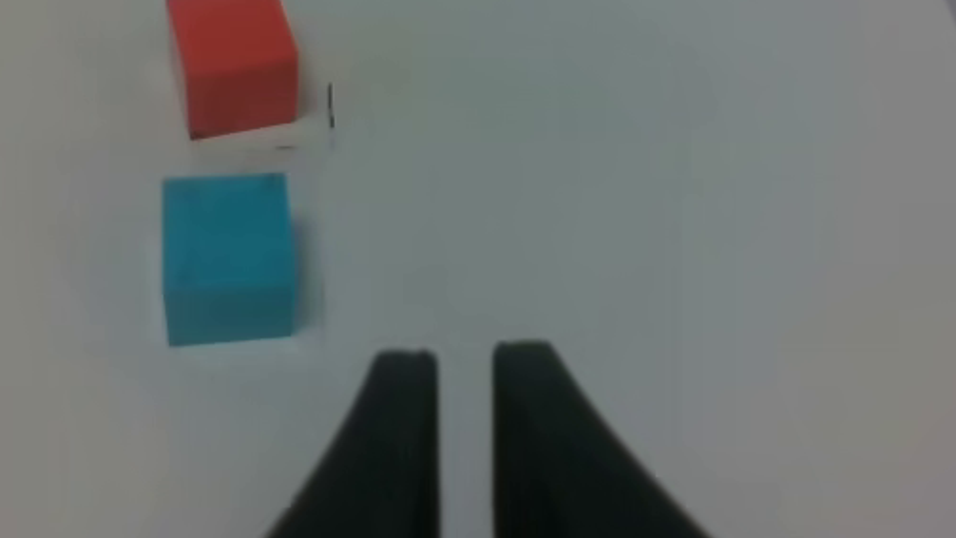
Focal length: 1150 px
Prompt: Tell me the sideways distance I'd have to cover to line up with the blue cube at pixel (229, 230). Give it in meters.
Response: 0.055 to the left

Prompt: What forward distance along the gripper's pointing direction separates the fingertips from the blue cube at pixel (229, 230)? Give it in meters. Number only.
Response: 0.224

